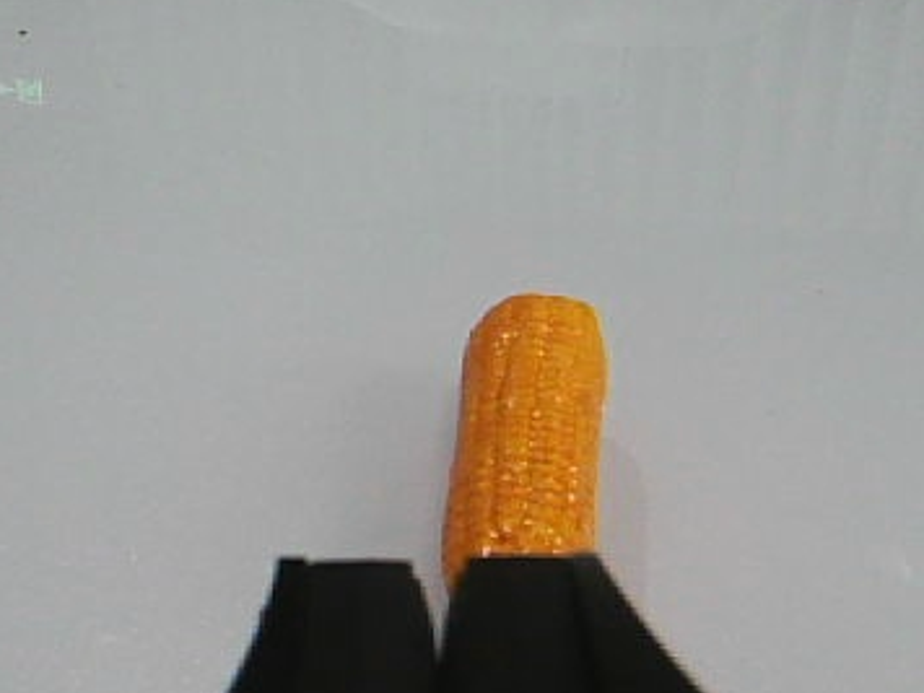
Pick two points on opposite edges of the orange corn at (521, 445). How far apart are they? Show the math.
Physical size ≈ 3.9 cm
Edge pixels: (457, 441), (599, 451)
Size in pixels = √((599 − 457)² + (451 − 441)²) = 142 px
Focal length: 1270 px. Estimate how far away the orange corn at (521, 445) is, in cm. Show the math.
Distance from the camera = focal length × physical size / size in pixels = 1270 × 3.9 / 142 = 34.9 cm
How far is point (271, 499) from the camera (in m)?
0.383
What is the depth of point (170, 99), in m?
0.650
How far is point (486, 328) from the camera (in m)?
0.389
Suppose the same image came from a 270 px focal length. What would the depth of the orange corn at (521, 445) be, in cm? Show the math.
Distance from the camera = focal length × physical size / size in pixels = 270 × 3.9 / 142 = 7.4 cm
